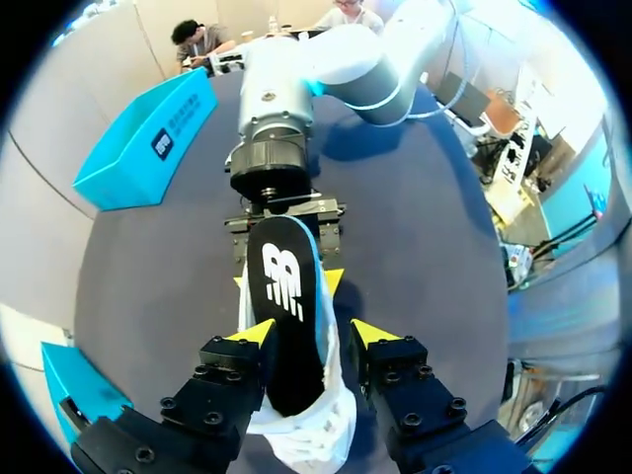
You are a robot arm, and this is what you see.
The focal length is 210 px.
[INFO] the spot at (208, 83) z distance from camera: 15.5 inches
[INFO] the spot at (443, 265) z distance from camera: 10.2 inches
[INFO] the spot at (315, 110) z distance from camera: 16.1 inches
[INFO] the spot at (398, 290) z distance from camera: 9.9 inches
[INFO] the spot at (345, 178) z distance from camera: 12.8 inches
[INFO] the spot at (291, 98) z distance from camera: 7.6 inches
